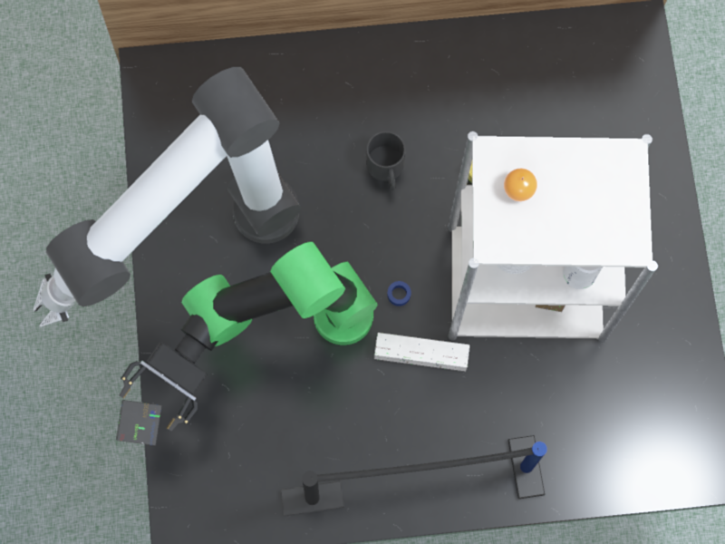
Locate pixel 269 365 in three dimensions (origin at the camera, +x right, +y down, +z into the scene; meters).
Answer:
(-0.194, 0.196, 3.255)

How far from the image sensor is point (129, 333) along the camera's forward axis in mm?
3920

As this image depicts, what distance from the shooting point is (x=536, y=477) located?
10.442 feet

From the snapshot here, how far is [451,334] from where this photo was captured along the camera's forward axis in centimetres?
322.8

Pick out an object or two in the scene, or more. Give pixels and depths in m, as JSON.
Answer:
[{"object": "box", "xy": [421, 352], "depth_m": 3.228}]

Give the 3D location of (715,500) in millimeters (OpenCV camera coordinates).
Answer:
(724, 469, 3189)

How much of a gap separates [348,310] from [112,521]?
3.478 ft

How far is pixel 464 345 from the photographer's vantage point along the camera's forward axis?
3233 millimetres

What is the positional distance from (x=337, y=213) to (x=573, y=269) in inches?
24.66

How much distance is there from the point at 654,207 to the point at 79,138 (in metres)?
1.554

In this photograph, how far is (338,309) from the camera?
3.044 m

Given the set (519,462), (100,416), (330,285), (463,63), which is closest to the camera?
(330,285)

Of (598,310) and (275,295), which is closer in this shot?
(275,295)

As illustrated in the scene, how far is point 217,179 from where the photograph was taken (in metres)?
3.368

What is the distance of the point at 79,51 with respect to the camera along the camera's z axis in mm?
4131

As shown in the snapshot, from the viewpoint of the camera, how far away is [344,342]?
3.242m

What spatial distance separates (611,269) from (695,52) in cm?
132.8

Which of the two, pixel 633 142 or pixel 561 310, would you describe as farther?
pixel 561 310
